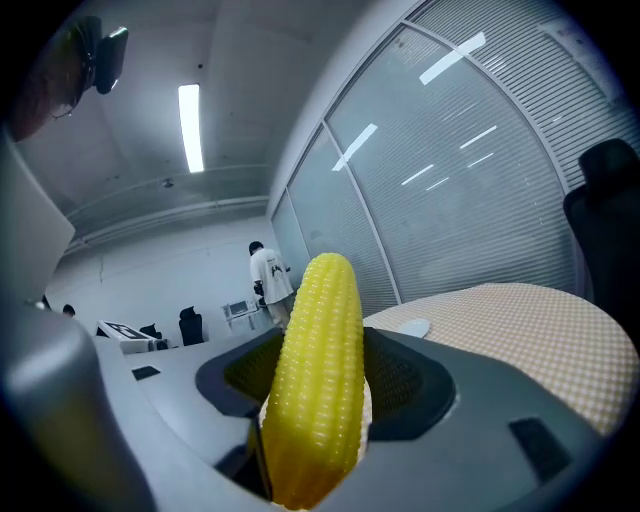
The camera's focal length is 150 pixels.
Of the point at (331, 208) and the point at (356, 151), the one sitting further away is the point at (331, 208).
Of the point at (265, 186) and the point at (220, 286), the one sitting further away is the point at (265, 186).
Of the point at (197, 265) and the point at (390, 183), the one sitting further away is the point at (197, 265).
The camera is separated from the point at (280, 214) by 2.4 m.
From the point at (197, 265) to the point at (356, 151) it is 2.9 m.
